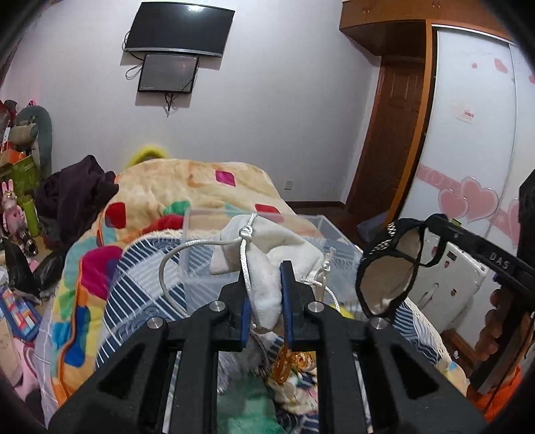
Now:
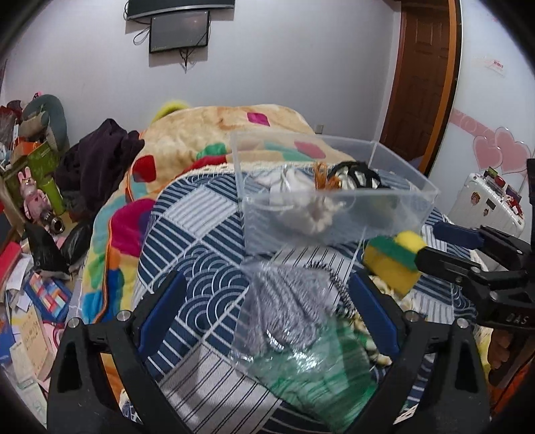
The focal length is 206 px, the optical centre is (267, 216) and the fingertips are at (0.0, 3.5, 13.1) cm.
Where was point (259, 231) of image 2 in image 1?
[197, 303]
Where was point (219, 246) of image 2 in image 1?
[168, 308]
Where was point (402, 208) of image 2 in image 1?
[341, 281]
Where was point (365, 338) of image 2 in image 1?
[274, 392]
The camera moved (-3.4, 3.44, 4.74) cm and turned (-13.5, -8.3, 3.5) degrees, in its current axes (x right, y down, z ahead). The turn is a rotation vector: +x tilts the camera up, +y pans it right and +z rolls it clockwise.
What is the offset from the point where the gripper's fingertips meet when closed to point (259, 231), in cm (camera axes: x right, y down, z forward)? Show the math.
Same point in image 1: (197, 303)
Lens distortion: too large to triangulate
Estimated depth ≈ 17.9 cm
Right of the camera = (x − centre x) × depth ÷ focal length = (259 − 267) × 17.9 ÷ 206 = -0.7 cm
Down from the camera = (y − centre y) × depth ÷ focal length = (231 − 216) × 17.9 ÷ 206 = 1.3 cm
From the fingertips = (right, down, depth) − fingertips = (-0.7, 1.3, 17.9) − (0.0, 3.5, 13.1) = (-0.7, -2.2, 4.8) cm
Would the fingertips close on that exact spot? no
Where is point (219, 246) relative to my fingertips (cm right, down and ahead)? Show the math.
Same point in image 1: (168, 308)
Lens distortion: too large to triangulate
Estimated depth ≈ 20.0 cm
Right of the camera ≈ -4.8 cm
Down from the camera ≈ 3.0 cm
From the fingertips = (right, down, depth) − fingertips = (-4.8, 3.0, 20.0) − (0.0, 3.5, 13.1) = (-4.8, -0.5, 6.9) cm
Would the fingertips close on that exact spot? no
